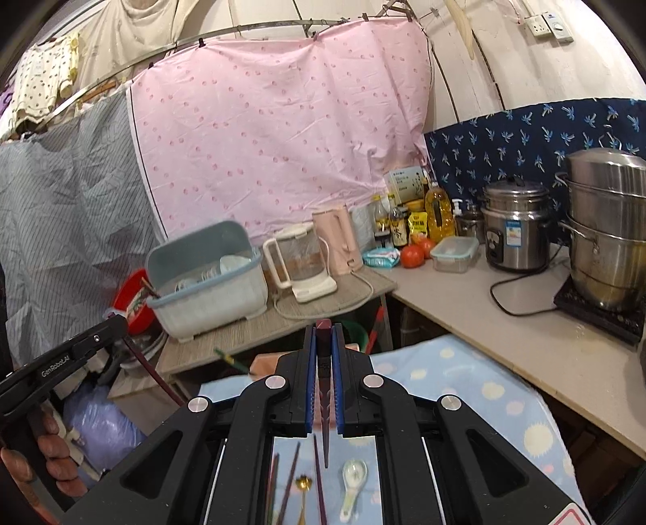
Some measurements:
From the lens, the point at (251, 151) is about 0.858 meters away.
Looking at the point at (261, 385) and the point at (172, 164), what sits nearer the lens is the point at (261, 385).
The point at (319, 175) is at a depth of 0.981 meters.
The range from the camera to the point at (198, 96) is 0.709 meters.
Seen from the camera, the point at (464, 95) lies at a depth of 0.811 meters.
